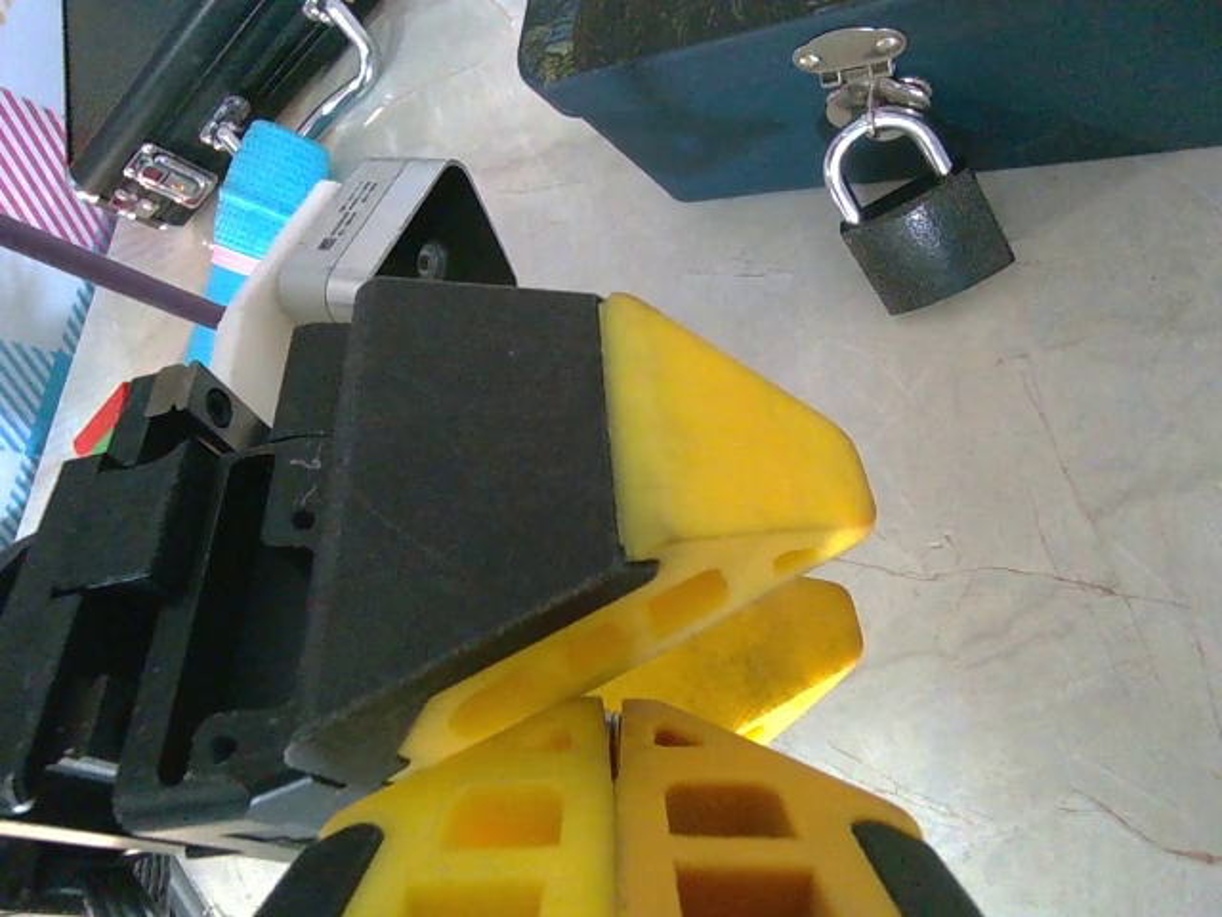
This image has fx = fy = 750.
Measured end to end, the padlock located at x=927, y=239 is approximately 4.9 cm.
